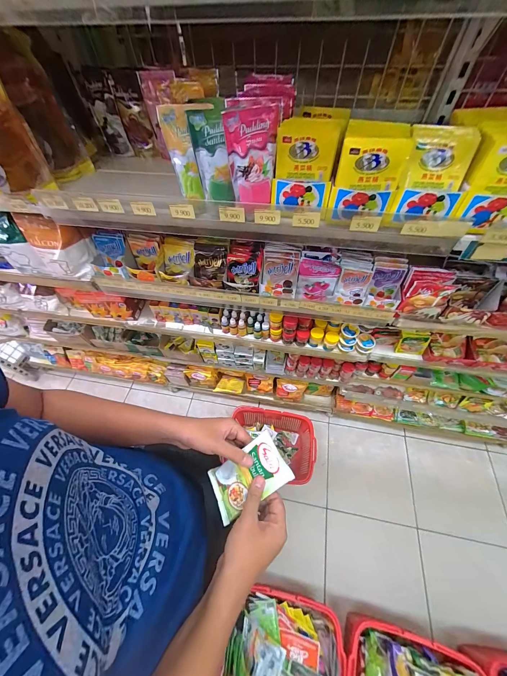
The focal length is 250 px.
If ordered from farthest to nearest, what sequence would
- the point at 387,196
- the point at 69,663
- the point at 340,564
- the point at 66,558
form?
the point at 340,564 → the point at 387,196 → the point at 66,558 → the point at 69,663

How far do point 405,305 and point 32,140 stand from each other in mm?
960

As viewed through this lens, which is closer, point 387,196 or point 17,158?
point 387,196

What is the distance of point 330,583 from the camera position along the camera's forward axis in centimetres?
104.5

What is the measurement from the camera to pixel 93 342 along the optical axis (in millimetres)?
1222

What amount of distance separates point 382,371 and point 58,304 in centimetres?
132.1

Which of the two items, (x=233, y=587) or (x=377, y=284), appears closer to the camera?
(x=233, y=587)

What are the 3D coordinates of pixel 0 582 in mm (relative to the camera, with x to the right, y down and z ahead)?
(-159, 154, 155)

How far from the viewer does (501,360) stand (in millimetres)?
794

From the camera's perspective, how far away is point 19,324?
4.289 ft

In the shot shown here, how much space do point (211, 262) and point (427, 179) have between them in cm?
50.6

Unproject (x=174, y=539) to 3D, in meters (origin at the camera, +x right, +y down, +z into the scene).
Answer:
(-0.107, 0.272, 0.334)

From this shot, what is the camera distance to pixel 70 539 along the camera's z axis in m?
0.207

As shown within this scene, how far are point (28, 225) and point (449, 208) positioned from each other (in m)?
0.971

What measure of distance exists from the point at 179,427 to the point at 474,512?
5.381ft

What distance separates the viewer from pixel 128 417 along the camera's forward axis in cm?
38.3

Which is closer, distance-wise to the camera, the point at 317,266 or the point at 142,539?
the point at 142,539

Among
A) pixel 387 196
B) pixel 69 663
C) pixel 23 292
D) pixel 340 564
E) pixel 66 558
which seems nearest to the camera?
pixel 69 663

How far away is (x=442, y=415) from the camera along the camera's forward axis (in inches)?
45.79

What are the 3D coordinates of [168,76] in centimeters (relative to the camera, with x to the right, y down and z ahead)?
(-19.6, -60.3, 57.0)

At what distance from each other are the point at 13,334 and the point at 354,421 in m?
1.941

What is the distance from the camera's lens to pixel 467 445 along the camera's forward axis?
1338mm

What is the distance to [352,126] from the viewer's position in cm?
42.4
